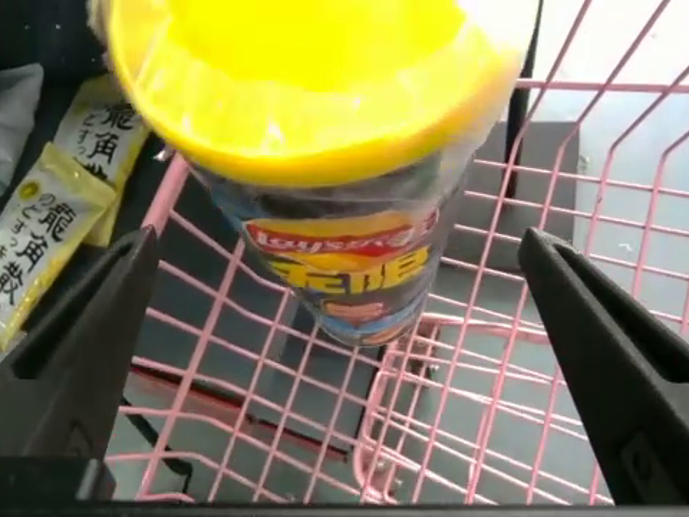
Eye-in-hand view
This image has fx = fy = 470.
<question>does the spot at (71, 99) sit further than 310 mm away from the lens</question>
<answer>yes</answer>
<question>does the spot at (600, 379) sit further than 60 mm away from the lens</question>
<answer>yes</answer>
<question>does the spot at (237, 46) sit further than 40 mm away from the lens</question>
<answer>yes</answer>
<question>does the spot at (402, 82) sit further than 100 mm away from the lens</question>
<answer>no</answer>
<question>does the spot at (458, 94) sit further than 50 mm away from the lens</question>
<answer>yes</answer>
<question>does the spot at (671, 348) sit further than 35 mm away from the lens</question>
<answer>yes</answer>
